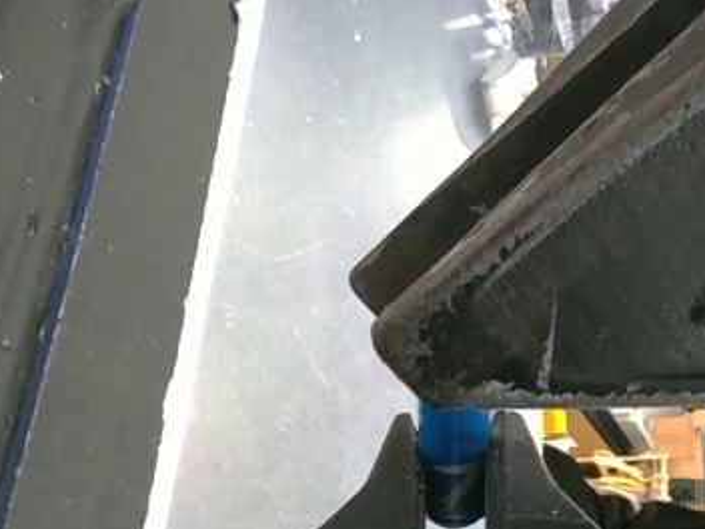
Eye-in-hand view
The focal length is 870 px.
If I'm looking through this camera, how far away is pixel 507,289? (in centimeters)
9.3 centimeters

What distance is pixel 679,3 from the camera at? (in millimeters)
114 millimeters

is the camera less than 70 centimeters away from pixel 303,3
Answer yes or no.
Yes

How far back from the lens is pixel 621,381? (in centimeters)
9.5 centimeters

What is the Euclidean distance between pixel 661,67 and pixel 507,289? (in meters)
0.033 meters

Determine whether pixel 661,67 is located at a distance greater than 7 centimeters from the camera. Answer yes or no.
Yes

